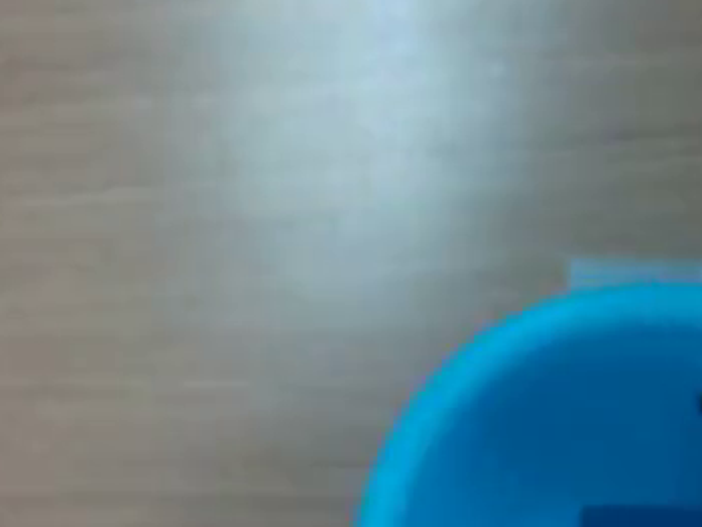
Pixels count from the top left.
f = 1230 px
Question: Which one's further back, the point at <128, 271> or the point at <523, 366>?
Answer: point at <128, 271>

Question: I'd like to know the distance between the point at <25, 267> and the point at <372, 261>. Answer in centimeters. Number only.
Answer: 8.2

Question: Depth to the point at <372, 507>, please. Answer in centimeters. Number only.
Answer: 20.8

Question: The point at <692, 372> or the point at <25, 267>, farther from camera?
Answer: point at <25, 267>

Question: please estimate depth for the point at <372, 261>
Answer in centimeters. Number only.
Answer: 28.3

Question: How far from the camera would you say the point at <228, 275> is (centimeters)? Number only.
Answer: 28.8

Question: Now find how far the point at <128, 271> is from the point at <372, 507>. Answer in centimeters. Number only.
Answer: 10.8

